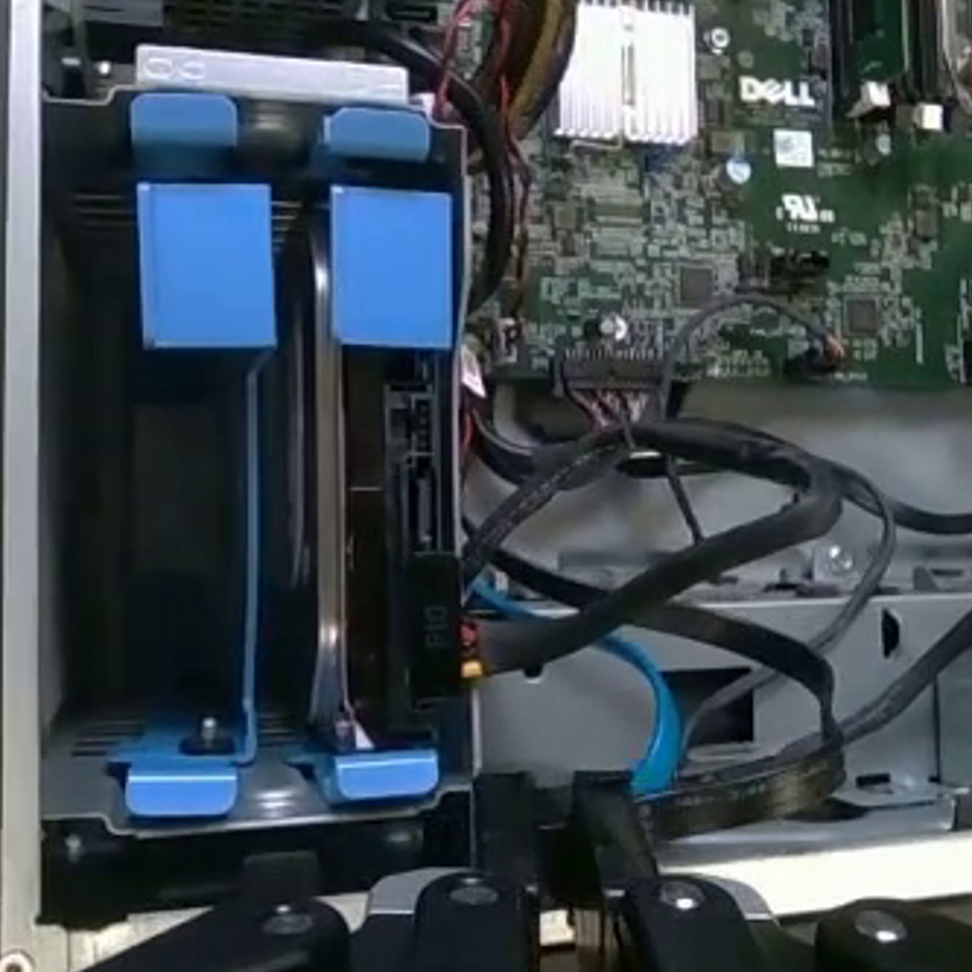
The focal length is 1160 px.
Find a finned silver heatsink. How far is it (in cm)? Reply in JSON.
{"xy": [629, 89], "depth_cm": 34.4}
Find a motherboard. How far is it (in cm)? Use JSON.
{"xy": [786, 121], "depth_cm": 36.3}
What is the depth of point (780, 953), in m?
0.113
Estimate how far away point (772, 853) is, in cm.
18.8
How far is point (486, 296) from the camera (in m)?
0.284
